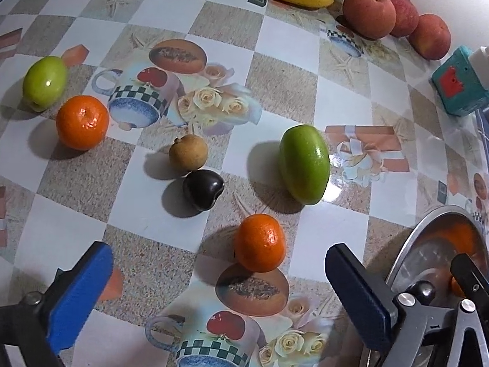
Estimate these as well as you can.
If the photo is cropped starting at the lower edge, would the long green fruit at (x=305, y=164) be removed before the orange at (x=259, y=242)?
no

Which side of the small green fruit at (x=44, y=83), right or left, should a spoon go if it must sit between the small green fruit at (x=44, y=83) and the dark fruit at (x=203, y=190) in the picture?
right

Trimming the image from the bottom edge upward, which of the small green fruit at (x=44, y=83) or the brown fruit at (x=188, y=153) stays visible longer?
the small green fruit

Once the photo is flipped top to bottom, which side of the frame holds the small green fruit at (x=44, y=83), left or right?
left

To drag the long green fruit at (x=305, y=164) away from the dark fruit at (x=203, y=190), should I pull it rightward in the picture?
yes

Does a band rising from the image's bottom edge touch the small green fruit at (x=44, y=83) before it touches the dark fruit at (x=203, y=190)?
no

